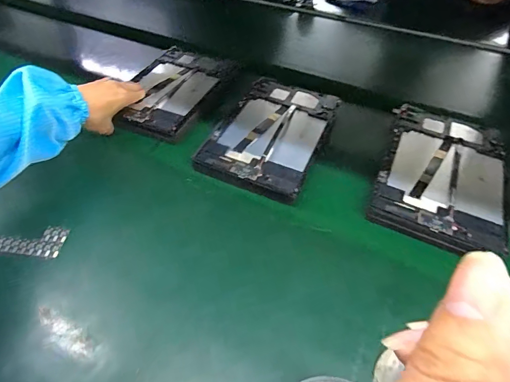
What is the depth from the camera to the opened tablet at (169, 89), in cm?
63.6
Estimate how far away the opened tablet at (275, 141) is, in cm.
56.2
